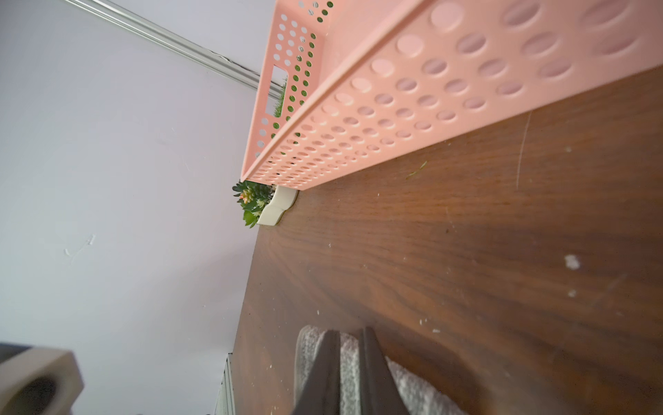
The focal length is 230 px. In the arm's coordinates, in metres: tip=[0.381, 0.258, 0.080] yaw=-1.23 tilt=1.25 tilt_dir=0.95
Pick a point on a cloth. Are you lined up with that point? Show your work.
Cloth: at (424, 401)
Going straight down, the gripper lands at: (445, 338)
Error right in the picture ≈ -0.004 m
Error up in the picture ≈ -0.024 m
Picture right, in the arm's axes = (cos(yaw), sin(yaw)) = (cos(-1.23), sin(-1.23)) = (0.334, -0.942)
Picture up, in the arm's axes = (-sin(yaw), cos(yaw)) = (0.942, 0.334)
Move = error right × picture right + error up × picture up = -0.004 × (0.334, -0.942) + (-0.024) × (0.942, 0.334) = (-0.024, -0.004) m
Target = tip + move = (0.381, 0.258) + (-0.024, -0.004) = (0.357, 0.254) m
Distance to move = √((-0.024)² + (-0.004)²) = 0.024 m
Lined up (within 0.02 m)? 0.024 ≥ 0.02, so no
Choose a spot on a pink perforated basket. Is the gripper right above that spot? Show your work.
Pink perforated basket: at (406, 72)
Going straight down, the gripper lands at: (445, 338)
Error right in the picture ≈ 0.050 m (as if seen from straight overhead; perspective puts the point's pixel left of the landing spot)
Error up in the picture ≈ 0.095 m
Picture right, in the arm's axes = (cos(yaw), sin(yaw)) = (cos(-1.23), sin(-1.23)) = (0.334, -0.942)
Picture up, in the arm's axes = (-sin(yaw), cos(yaw)) = (0.942, 0.334)
Move = error right × picture right + error up × picture up = 0.050 × (0.334, -0.942) + 0.095 × (0.942, 0.334) = (0.106, -0.015) m
Target = tip + move = (0.381, 0.258) + (0.106, -0.015) = (0.487, 0.243) m
Distance to move = √(0.106² + (-0.015)²) = 0.107 m
Lined up (within 0.02 m)? 0.107 ≥ 0.02, so no
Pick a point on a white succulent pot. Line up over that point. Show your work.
White succulent pot: at (284, 197)
Going straight down, the gripper lands at: (445, 338)
Error right in the picture ≈ -0.256 m
Error up in the picture ≈ 0.183 m
Picture right, in the arm's axes = (cos(yaw), sin(yaw)) = (cos(-1.23), sin(-1.23)) = (0.334, -0.942)
Picture up, in the arm's axes = (-sin(yaw), cos(yaw)) = (0.942, 0.334)
Move = error right × picture right + error up × picture up = -0.256 × (0.334, -0.942) + 0.183 × (0.942, 0.334) = (0.087, 0.302) m
Target = tip + move = (0.381, 0.258) + (0.087, 0.302) = (0.468, 0.560) m
Distance to move = √(0.087² + 0.302²) = 0.314 m
Lined up to begin with (within 0.02 m)? 0.314 ≥ 0.02, so no
